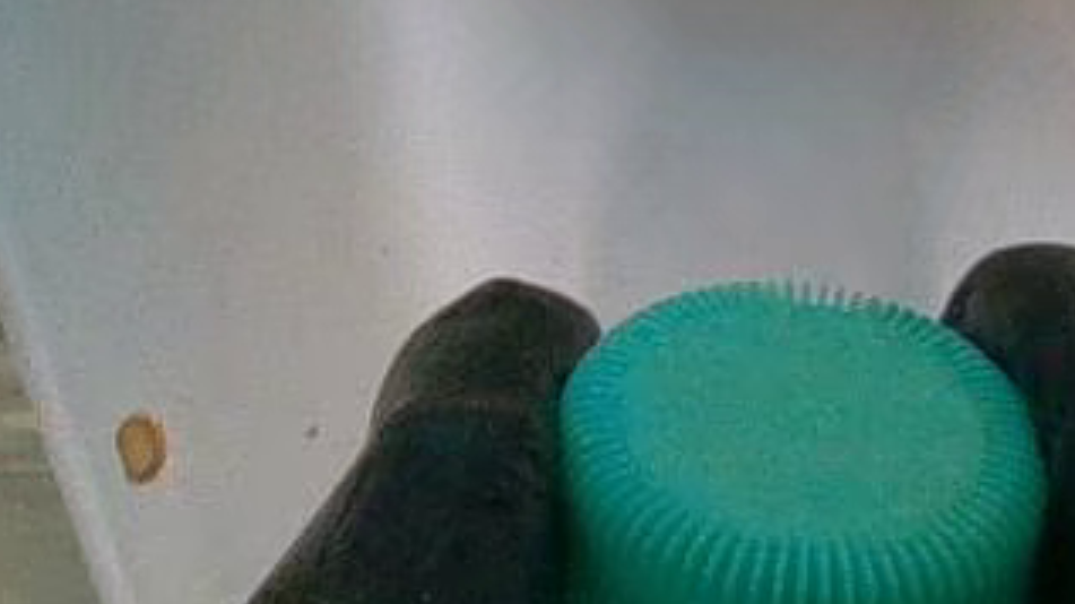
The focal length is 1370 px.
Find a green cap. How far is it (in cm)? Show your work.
Pixel: (805, 476)
Edge pixels: (571, 539), (1036, 539)
Apparent span = 1036 - 571 = 465 px
Physical span: about 2.6 cm
Depth = focal length * physical span / apparent span = 1370 * 2.6 / 465 = 7.7 cm
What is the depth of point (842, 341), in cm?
8.8
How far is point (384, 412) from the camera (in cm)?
8.1
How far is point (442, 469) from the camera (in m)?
0.072
